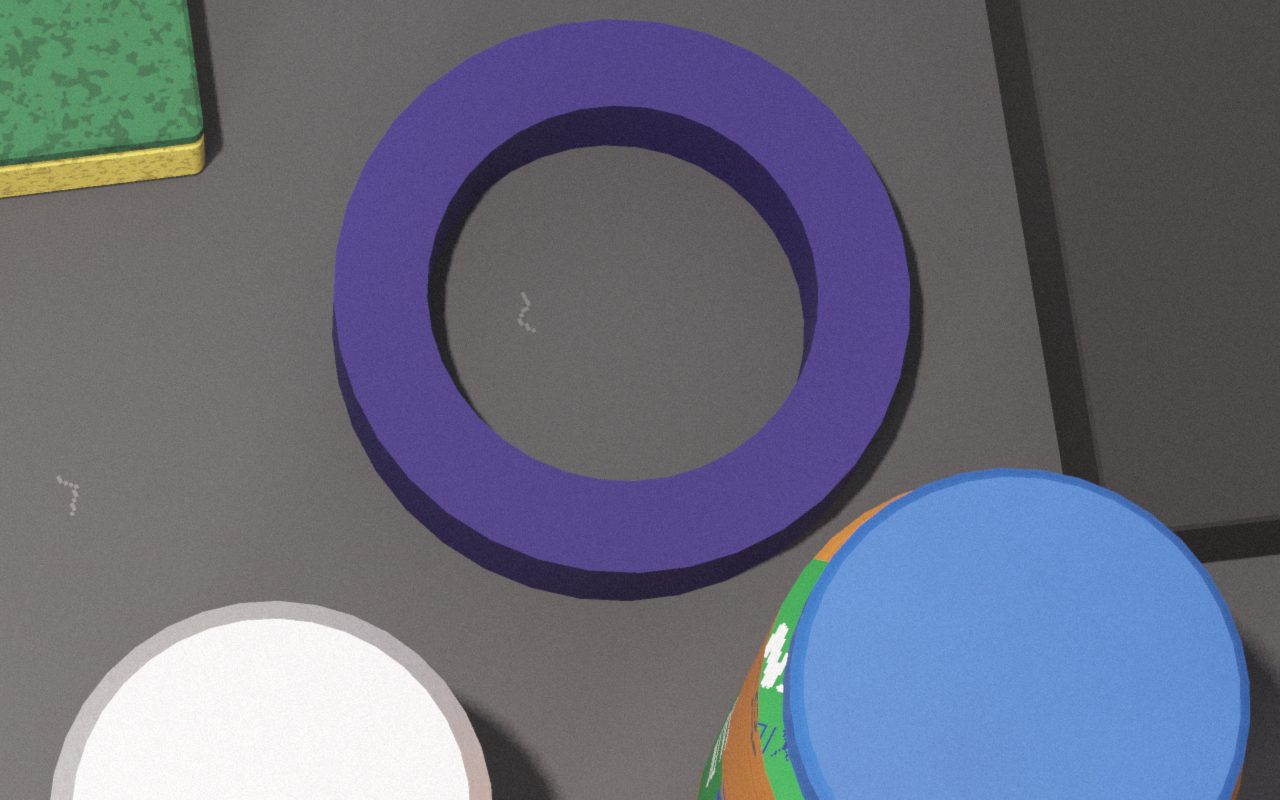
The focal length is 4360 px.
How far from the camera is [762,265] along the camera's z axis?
0.872m

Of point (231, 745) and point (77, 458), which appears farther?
point (77, 458)

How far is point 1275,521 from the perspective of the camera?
2.736 ft

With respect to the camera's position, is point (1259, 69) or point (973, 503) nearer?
point (973, 503)

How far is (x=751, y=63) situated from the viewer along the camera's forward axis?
0.858 meters

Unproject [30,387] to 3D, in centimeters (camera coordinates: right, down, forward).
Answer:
(-11.9, -0.2, 85.4)

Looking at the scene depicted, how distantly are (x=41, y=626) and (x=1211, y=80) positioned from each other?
0.252 meters

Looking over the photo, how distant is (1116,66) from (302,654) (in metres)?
0.222

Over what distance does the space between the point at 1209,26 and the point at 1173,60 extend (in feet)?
0.034

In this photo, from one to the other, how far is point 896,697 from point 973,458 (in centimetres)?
16.8

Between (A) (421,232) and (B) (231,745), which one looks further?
(A) (421,232)

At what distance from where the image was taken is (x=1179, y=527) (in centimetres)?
83.0

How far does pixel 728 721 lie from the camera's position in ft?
2.576

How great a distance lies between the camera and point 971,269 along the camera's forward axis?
876mm

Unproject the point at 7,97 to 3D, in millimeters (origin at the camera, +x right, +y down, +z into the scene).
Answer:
(-122, -58, 842)

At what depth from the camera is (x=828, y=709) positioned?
701 mm

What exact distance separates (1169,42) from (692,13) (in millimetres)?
98

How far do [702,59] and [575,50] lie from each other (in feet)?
0.082

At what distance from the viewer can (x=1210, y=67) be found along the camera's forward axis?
2.807ft

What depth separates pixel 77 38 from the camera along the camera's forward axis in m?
0.847

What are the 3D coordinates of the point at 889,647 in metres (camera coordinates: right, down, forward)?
(0.040, 0.040, 0.705)
